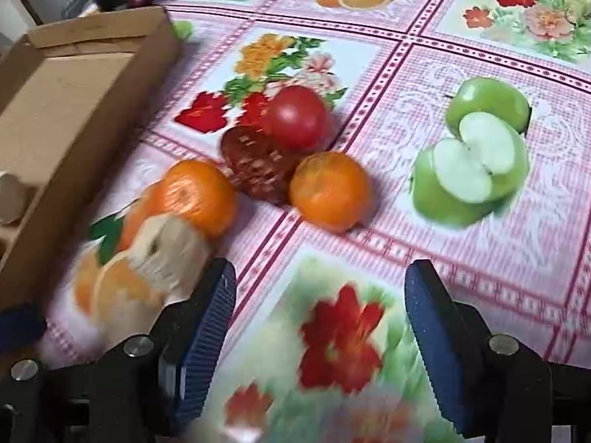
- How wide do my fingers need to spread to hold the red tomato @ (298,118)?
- 3.3 cm
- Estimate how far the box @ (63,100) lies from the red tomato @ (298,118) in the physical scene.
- 22.4 cm
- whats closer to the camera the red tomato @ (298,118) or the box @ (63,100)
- The red tomato
